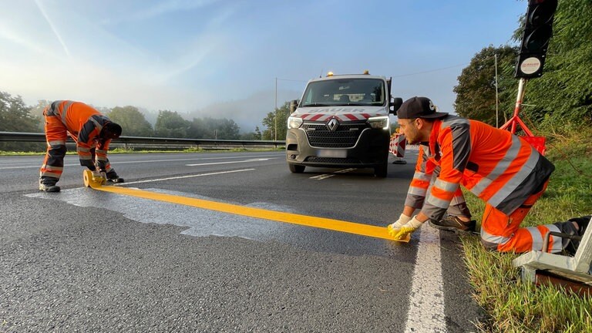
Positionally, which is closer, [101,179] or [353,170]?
[101,179]

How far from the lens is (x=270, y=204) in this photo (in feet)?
10.9

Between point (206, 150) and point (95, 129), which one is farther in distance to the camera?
point (206, 150)

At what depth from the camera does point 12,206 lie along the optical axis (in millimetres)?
2826

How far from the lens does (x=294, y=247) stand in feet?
6.59

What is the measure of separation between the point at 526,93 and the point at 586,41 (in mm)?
3119

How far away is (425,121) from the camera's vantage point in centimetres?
209

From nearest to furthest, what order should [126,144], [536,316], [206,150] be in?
[536,316], [126,144], [206,150]

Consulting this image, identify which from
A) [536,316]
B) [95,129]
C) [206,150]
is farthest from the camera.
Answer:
[206,150]

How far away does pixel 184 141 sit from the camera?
18203 mm

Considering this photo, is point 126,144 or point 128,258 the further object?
point 126,144

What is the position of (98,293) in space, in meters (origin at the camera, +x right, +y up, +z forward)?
(-0.99, -0.63, 1.37)

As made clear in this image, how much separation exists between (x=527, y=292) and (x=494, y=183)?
0.93 meters

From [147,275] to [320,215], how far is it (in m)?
1.74

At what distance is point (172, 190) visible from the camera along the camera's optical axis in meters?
3.98

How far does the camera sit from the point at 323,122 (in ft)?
17.0

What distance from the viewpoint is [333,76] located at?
6598 millimetres

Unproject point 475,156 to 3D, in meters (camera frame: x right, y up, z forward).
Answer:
(1.29, 0.07, 1.98)

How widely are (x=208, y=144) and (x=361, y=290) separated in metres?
20.1

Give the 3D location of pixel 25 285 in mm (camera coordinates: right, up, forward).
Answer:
(-1405, -617, 1429)

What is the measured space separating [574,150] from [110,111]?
93.1 metres

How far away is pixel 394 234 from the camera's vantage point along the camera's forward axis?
7.15 feet

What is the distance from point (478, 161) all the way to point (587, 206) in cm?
202
